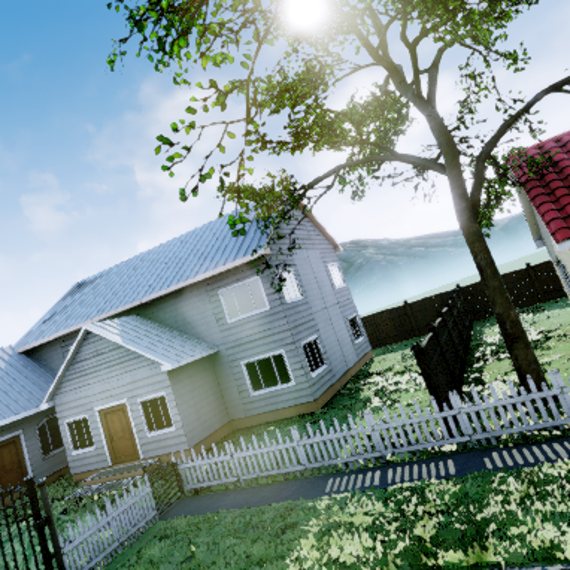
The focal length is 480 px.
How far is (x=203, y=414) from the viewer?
60.7 feet

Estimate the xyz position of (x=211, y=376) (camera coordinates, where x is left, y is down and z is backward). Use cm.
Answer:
(310, 365, -1969)

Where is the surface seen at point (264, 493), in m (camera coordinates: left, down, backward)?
(0.58, 5.06, -12.37)

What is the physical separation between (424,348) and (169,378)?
9.37 metres

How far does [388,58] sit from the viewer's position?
1456cm

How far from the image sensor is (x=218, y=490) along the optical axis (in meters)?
13.7

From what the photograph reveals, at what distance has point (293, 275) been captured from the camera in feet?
68.8

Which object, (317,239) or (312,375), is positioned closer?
(312,375)

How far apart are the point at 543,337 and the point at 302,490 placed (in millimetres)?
11877

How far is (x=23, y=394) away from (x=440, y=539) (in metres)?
19.1

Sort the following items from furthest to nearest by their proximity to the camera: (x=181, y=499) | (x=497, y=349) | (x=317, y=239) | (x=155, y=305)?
(x=317, y=239) > (x=155, y=305) > (x=497, y=349) > (x=181, y=499)

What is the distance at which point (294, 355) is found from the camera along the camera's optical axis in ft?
61.4

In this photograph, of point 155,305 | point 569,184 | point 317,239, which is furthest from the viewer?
point 317,239

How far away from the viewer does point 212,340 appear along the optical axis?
1999 centimetres

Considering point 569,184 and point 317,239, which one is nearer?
point 569,184

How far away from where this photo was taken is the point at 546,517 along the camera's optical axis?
784 centimetres

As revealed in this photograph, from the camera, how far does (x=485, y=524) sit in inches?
320

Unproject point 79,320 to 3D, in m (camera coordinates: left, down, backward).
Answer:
(9.84, 1.62, -22.19)

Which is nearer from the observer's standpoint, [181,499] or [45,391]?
[181,499]

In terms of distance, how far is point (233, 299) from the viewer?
19546mm

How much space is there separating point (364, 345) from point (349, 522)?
17.6 metres

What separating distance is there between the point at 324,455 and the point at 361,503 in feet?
7.81

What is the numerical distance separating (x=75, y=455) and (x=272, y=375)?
28.2 feet
